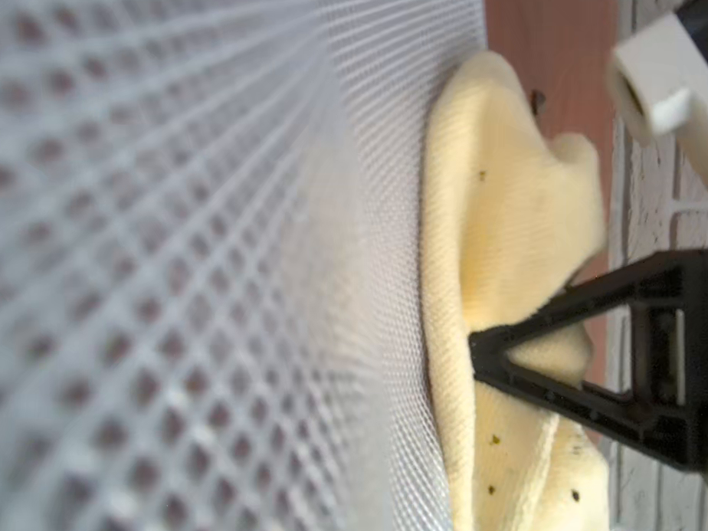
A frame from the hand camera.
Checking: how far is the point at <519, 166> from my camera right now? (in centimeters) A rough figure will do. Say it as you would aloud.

Sixteen centimetres.

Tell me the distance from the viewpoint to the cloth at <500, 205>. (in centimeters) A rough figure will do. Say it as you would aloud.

Sixteen centimetres.

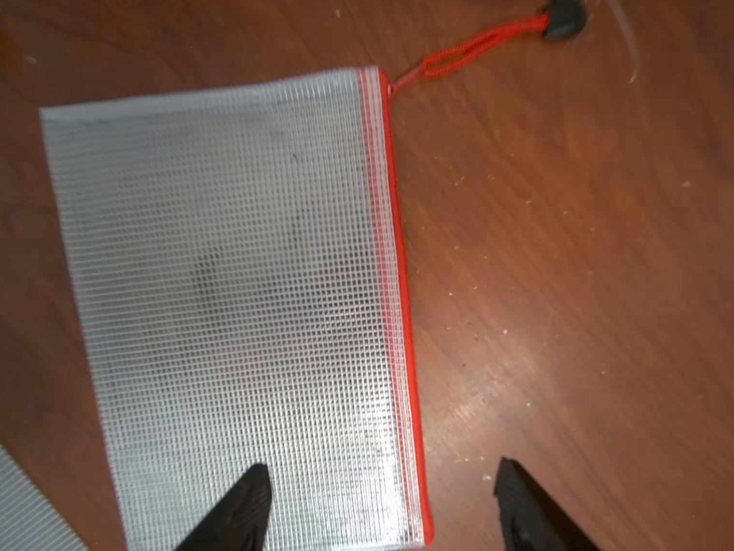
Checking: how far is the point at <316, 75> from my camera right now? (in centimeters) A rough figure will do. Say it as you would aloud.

Seventeen centimetres.

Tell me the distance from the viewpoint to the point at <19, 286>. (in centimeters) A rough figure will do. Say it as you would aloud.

Nineteen centimetres.

